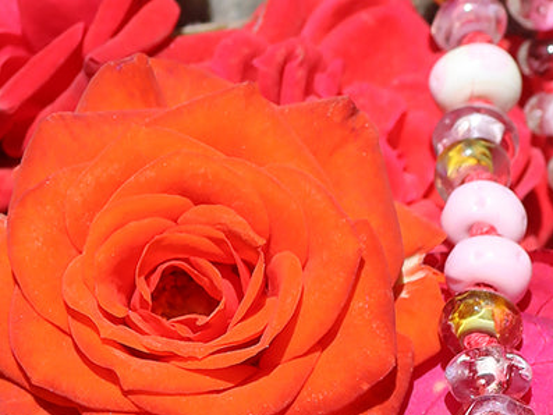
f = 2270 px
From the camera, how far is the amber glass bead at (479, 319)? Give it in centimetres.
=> 30.6
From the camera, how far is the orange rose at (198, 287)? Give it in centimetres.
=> 29.7
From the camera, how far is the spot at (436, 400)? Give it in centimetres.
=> 30.9
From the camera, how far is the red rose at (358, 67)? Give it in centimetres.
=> 34.1
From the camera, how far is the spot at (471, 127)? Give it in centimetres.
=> 33.1
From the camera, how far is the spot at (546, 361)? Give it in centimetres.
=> 31.1
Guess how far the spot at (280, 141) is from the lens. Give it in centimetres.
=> 29.5
